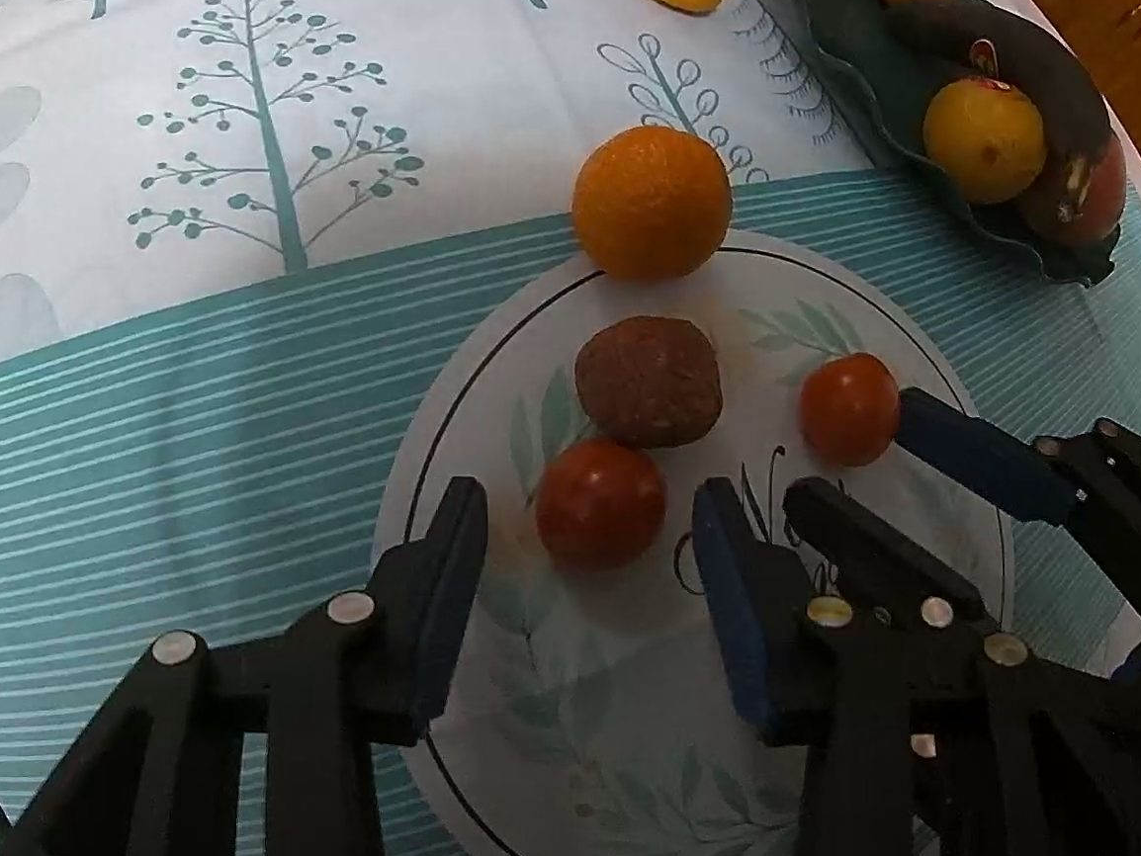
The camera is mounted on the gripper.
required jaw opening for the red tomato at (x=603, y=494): 26 millimetres
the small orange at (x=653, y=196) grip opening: 38 millimetres
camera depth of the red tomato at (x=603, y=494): 115 millimetres
